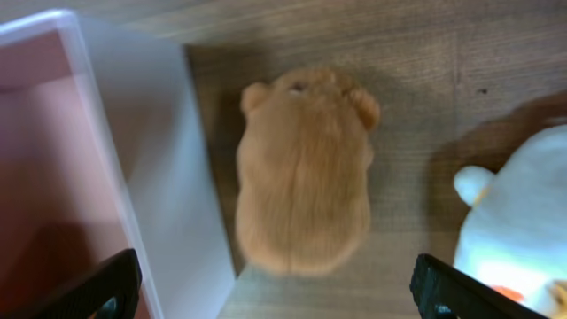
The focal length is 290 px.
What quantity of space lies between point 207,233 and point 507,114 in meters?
0.209

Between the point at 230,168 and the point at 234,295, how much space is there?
0.111 meters

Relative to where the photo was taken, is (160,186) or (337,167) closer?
(337,167)

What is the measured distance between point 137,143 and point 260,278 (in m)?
0.148

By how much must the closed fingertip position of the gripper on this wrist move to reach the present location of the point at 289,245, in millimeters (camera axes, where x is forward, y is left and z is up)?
(33, -4, -4)

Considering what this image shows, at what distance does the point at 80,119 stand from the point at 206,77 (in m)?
0.118

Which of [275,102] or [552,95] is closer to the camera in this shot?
[275,102]

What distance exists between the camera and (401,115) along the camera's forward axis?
0.185m

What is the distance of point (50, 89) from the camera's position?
23.3cm

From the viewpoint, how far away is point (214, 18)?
0.196 meters

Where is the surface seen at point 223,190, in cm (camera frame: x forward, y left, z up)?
(22.3, 4.4, -2.5)

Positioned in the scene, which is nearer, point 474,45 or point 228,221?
point 474,45

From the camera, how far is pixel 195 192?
19.6 cm

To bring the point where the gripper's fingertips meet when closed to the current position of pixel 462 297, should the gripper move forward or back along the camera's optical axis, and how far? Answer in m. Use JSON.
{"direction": "back", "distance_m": 0.024}

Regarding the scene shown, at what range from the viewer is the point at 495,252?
0.145m

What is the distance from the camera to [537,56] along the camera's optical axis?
6.44 inches

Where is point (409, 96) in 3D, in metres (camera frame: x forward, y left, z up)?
(0.182, -0.082, 0.040)

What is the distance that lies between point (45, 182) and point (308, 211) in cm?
26.1

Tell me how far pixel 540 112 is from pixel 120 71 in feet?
0.778

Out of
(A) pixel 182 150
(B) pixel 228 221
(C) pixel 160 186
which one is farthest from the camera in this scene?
(B) pixel 228 221

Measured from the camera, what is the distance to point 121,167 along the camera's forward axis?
137 mm

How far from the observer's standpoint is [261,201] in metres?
0.129

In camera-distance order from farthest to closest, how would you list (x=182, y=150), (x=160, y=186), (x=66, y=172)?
(x=66, y=172)
(x=182, y=150)
(x=160, y=186)

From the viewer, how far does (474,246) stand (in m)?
0.155

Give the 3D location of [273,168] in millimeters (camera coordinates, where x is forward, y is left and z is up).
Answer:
(127, 3, -5)

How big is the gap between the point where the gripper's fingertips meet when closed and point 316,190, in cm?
3.8

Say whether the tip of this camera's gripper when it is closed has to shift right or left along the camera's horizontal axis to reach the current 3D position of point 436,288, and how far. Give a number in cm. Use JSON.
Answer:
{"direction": "right", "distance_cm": 4.4}
